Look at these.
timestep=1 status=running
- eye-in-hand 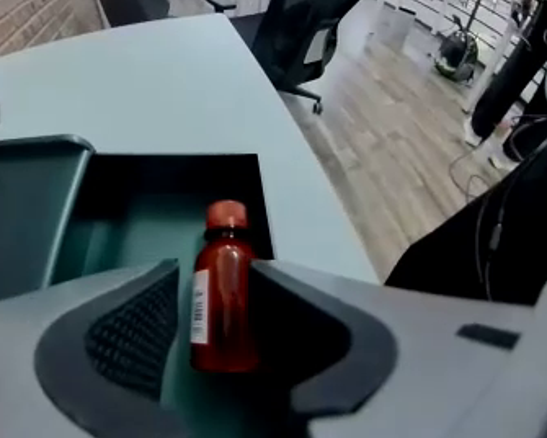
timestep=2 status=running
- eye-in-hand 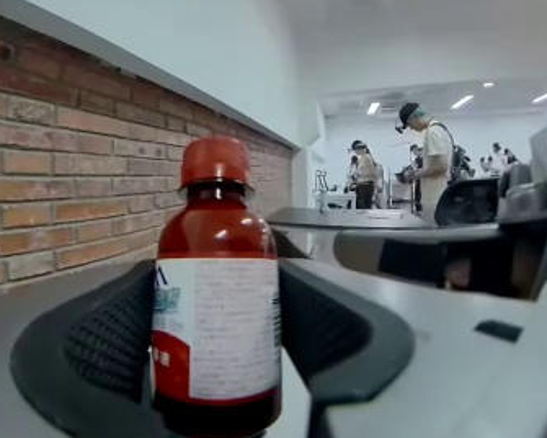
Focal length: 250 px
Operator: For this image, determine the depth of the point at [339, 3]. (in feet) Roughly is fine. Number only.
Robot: 8
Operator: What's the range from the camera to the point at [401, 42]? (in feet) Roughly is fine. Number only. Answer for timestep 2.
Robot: 8
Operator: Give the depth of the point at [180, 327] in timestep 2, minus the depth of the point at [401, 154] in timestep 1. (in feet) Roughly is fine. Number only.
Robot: -4
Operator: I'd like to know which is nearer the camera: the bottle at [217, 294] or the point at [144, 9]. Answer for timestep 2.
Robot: bottle at [217, 294]
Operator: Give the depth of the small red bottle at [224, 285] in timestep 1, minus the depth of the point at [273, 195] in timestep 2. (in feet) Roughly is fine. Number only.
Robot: -7
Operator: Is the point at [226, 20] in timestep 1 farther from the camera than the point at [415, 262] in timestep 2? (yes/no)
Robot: yes
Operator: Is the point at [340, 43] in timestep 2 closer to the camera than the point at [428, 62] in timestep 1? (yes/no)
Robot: no
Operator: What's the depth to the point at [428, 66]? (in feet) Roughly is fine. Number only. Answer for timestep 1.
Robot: 6
